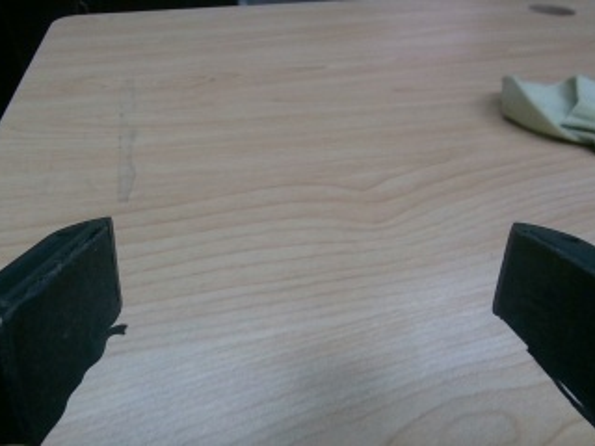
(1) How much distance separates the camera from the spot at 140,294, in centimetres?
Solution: Looks like 15.5 cm.
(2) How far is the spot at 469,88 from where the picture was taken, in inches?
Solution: Maybe 12.4 in.
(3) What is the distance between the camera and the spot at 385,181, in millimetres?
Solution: Maybe 219 mm.
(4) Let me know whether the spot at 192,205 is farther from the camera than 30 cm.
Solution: no
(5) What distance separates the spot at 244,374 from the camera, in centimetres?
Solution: That's 13.4 cm.
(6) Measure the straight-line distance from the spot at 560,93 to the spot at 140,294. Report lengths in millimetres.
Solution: roughly 300 mm
